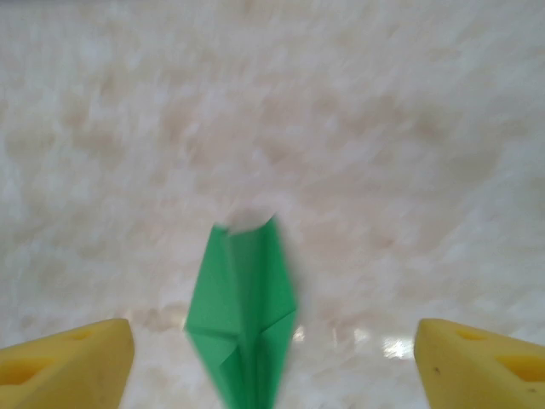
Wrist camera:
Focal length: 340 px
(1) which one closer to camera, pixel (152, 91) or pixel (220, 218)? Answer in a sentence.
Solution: In the depth comparison of pixel (152, 91) and pixel (220, 218), the closer one is pixel (220, 218).
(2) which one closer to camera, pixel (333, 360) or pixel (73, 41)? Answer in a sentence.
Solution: In the depth comparison of pixel (333, 360) and pixel (73, 41), the closer one is pixel (333, 360).
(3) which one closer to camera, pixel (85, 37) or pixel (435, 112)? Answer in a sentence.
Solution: In the depth comparison of pixel (85, 37) and pixel (435, 112), the closer one is pixel (435, 112).
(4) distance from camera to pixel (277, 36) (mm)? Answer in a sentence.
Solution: The distance from the camera to pixel (277, 36) is 408 mm.
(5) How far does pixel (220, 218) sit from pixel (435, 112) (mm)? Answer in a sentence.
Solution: In the real scene, pixel (435, 112) and pixel (220, 218) are separated by 254 mm, point to point.
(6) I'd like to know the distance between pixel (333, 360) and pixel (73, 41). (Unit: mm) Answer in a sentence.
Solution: Pixel (333, 360) and pixel (73, 41) sit about 498 mm from each other.
